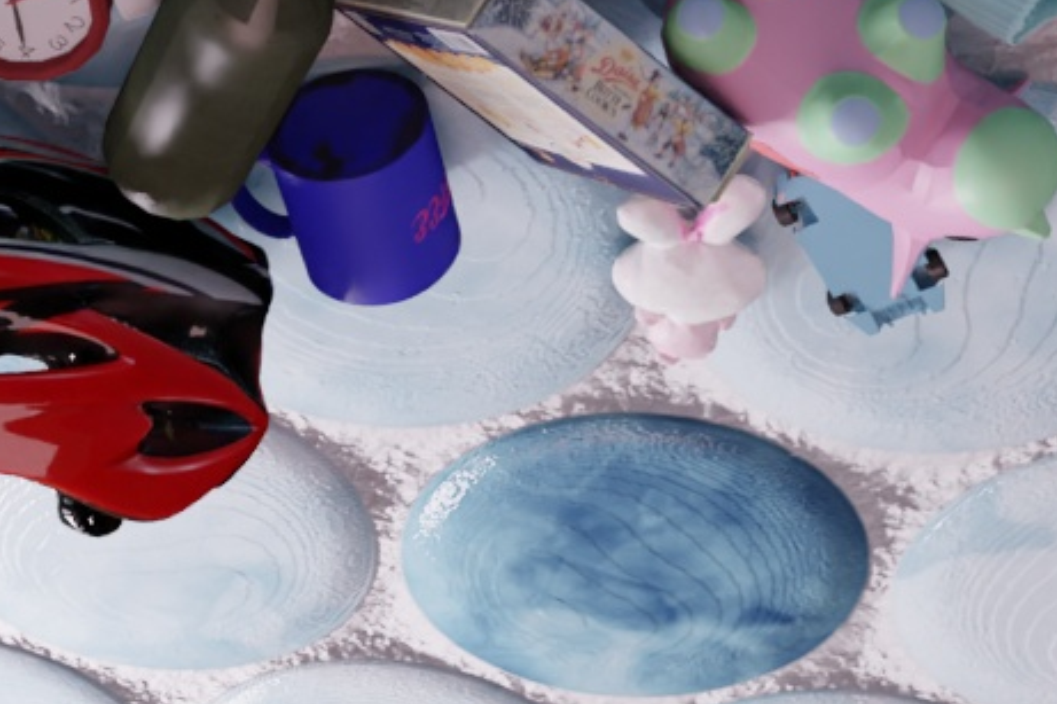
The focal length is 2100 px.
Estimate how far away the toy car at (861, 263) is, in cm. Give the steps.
Endpoints: (772, 207), (943, 307)
Physical size: about 9.7 cm
Size in the image = sqrt((943 - 772)^2 + (307 - 207)^2) = 198 px
Depth = focal length * physical size / size in the image = 2100 * 9.7 / 198 = 102.9 cm
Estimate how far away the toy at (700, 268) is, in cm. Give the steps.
Endpoints: (748, 174), (666, 360)
Physical size: about 10.2 cm
Size in the image = sqrt((748 - 666)^2 + (360 - 174)^2) = 203 px
Depth = focal length * physical size / size in the image = 2100 * 10.2 / 203 = 105.5 cm
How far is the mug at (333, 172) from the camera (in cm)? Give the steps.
Endpoints: (353, 69), (353, 306)
Physical size: about 11.4 cm
Size in the image = 306 - 69 = 237 px
Depth = focal length * physical size / size in the image = 2100 * 11.4 / 237 = 101.0 cm
